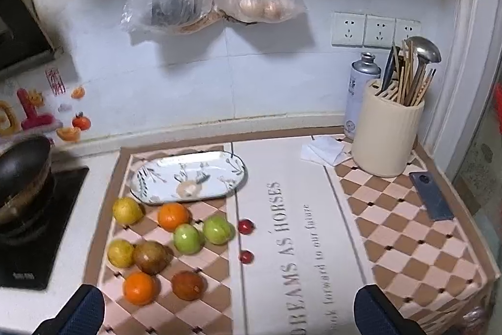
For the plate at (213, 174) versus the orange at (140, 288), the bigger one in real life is the plate.
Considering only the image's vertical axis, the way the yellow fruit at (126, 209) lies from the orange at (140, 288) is up.
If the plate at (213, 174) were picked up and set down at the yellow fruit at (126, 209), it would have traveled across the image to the left.
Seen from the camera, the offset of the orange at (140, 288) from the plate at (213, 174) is 12 cm to the left, 22 cm down and 23 cm back.
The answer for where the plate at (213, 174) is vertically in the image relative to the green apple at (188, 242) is up.
